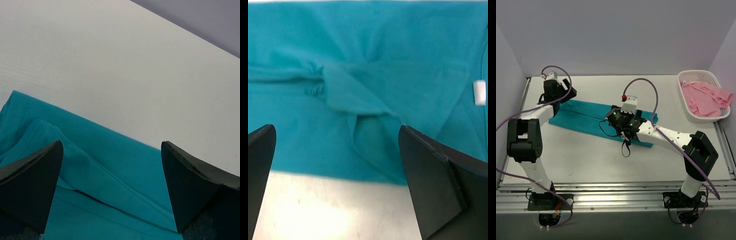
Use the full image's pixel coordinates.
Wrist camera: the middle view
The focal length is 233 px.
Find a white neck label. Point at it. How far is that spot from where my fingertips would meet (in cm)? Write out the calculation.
Where the fingertips would meet: at (332, 126), depth: about 14.9 cm
White neck label: at (480, 92), depth: about 26.2 cm
Ahead = object depth - fingertip depth = 26.2 - 14.9 = 11.3 cm
Right of the fingertips: about 16.5 cm
Down from the fingertips: about -2.4 cm
Distance = sqrt(ahead^2 + right^2 + down^2) = sqrt(11.3^2 + 16.5^2 + (-2.4)^2) = 20.1 cm
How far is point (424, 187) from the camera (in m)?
0.101
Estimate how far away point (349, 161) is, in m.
0.266
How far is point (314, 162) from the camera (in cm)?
27.0
